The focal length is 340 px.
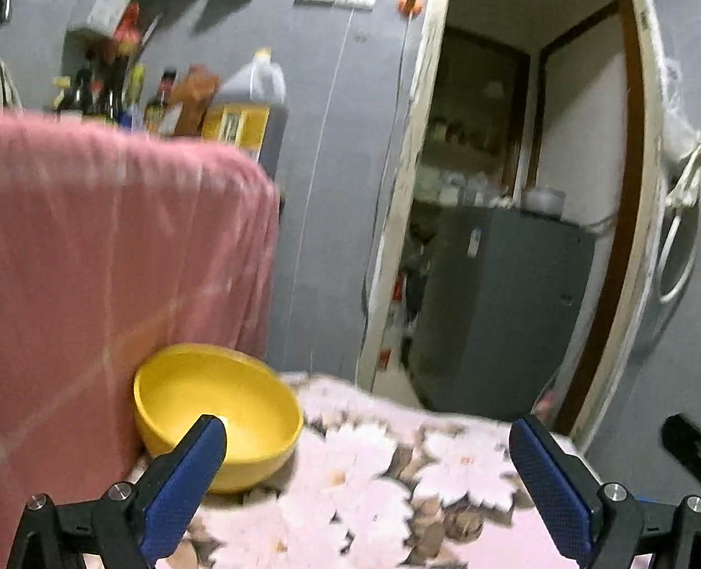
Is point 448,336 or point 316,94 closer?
point 316,94

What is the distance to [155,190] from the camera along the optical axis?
189 millimetres

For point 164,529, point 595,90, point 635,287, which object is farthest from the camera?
point 595,90

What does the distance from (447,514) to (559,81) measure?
6.809 feet

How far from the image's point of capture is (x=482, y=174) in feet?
6.391

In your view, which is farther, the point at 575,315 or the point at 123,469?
the point at 575,315

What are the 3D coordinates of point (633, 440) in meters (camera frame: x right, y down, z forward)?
(0.847, 0.440, 0.681)

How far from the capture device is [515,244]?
1053 millimetres

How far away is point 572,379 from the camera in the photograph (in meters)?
0.911

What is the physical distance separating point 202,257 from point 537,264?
3.627 ft

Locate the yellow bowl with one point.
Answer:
[219,409]

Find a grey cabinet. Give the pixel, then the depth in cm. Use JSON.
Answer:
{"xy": [502, 302], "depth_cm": 108.9}

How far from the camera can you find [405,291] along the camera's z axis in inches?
66.07

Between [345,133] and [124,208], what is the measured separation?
1.825 ft

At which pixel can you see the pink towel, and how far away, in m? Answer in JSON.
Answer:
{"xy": [72, 280], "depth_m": 0.126}

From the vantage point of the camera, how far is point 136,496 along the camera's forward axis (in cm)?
5.8

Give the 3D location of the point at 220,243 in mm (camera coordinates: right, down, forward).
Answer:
(-132, -43, 330)

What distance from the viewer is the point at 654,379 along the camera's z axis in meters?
0.672

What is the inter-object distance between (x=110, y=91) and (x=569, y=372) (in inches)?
61.87

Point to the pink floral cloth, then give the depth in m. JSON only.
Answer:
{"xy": [363, 531], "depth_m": 0.210}

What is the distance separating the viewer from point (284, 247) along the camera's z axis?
0.678m
